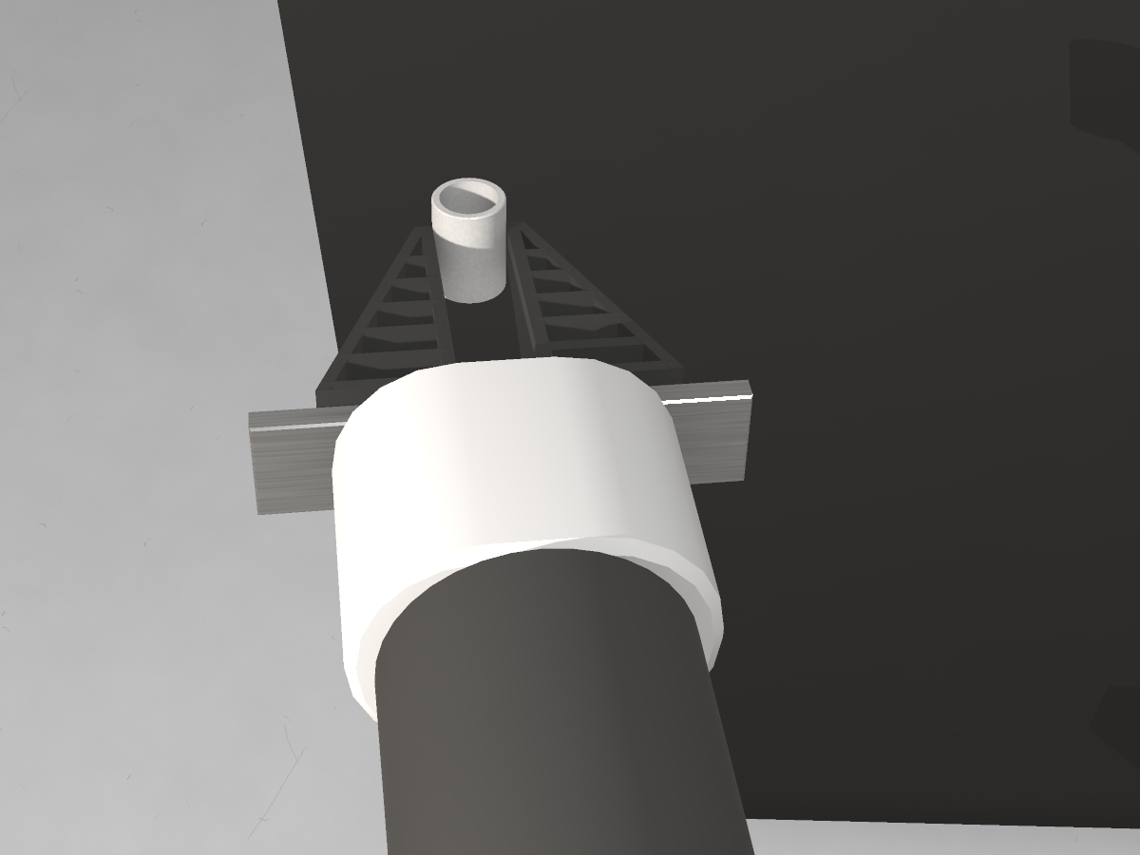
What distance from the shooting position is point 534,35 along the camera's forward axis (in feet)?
2.296

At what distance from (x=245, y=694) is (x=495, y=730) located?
100.9 cm

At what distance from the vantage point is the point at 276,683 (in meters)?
1.302

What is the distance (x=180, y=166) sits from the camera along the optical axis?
5.119ft

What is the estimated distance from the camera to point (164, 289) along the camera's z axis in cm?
149.0

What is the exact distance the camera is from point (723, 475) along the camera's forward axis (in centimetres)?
42.0

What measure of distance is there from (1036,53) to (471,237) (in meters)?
0.318

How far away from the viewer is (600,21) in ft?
2.274

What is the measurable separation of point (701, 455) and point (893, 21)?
0.321 metres

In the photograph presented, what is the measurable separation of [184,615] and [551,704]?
1.049m

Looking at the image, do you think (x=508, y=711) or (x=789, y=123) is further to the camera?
(x=789, y=123)

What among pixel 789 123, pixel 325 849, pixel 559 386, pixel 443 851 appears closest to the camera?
pixel 443 851

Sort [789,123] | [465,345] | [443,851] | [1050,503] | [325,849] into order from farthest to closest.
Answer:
[325,849] → [1050,503] → [465,345] → [789,123] → [443,851]

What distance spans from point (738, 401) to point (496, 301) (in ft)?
1.392

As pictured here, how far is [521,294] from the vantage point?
17.35 inches

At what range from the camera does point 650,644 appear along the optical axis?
33.4cm

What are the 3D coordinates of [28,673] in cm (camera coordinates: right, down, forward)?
(-35.5, 16.1, 130.8)

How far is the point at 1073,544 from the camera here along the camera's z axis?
3.172 feet

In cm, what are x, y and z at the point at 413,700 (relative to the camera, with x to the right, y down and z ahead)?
(-2.6, 4.6, 33.3)

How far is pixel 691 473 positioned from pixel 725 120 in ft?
1.108

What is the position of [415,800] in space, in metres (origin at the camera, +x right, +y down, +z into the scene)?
(-0.025, 0.060, 0.319)

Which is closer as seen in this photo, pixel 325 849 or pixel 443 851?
pixel 443 851
